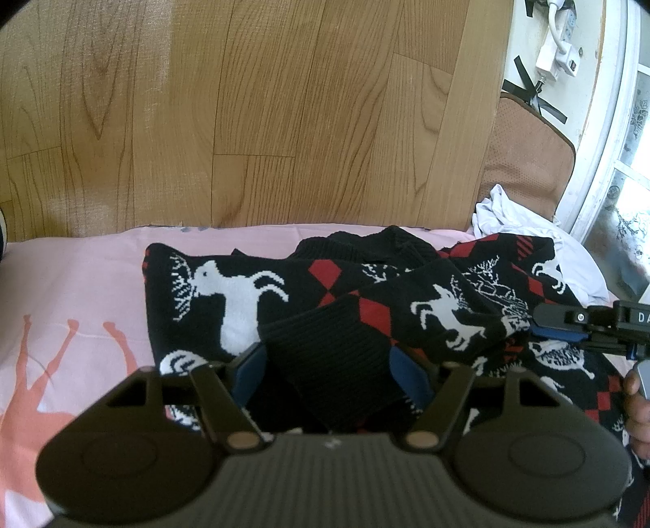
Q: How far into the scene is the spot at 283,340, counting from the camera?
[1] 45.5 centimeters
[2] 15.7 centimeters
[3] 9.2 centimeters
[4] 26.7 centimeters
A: 2
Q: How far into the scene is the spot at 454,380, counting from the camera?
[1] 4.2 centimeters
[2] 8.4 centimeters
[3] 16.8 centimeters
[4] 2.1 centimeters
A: 2
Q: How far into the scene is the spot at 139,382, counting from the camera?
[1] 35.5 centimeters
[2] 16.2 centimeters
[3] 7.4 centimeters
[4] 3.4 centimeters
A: 3
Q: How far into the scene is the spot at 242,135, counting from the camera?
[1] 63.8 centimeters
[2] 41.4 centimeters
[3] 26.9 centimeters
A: 3
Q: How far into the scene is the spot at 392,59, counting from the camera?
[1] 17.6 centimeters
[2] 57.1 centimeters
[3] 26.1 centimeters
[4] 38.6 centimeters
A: 3
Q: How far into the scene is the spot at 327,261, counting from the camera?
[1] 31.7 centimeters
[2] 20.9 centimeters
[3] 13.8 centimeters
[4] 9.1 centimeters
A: 2
